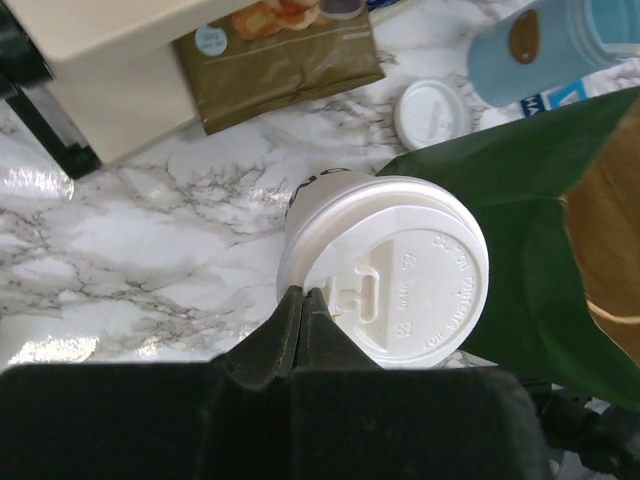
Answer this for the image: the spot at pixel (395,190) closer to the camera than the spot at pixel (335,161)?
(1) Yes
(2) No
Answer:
1
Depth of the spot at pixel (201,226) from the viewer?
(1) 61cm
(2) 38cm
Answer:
2
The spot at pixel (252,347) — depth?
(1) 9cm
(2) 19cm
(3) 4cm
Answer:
1
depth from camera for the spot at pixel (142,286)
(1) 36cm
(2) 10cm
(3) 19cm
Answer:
1
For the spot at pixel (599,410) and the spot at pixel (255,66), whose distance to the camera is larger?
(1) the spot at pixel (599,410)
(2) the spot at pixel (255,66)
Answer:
1
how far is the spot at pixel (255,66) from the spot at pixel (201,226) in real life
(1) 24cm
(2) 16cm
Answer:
2
